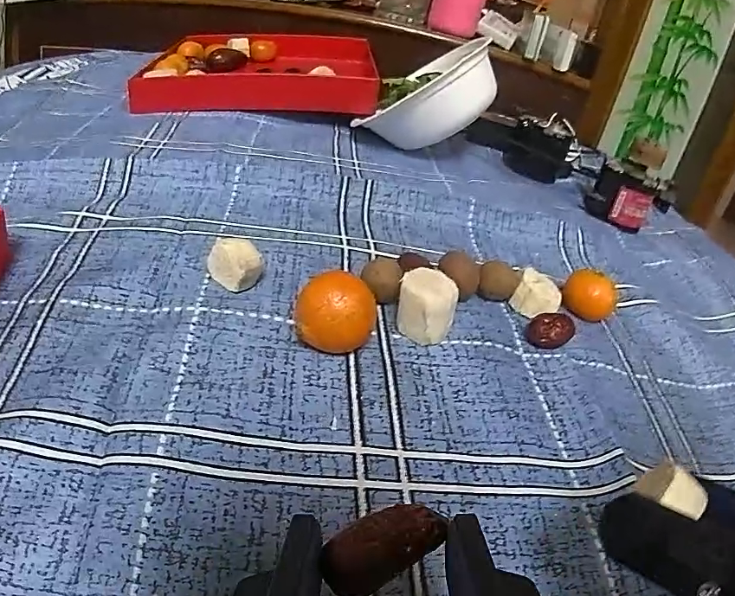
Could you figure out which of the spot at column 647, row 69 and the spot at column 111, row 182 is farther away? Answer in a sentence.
That would be the spot at column 647, row 69.
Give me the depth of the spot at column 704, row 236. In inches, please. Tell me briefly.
18.3 in, roughly.
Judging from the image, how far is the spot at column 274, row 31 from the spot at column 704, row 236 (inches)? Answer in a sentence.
My estimate is 27.5 in.
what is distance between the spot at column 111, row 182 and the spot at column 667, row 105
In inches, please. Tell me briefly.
Best guess: 37.7 in.
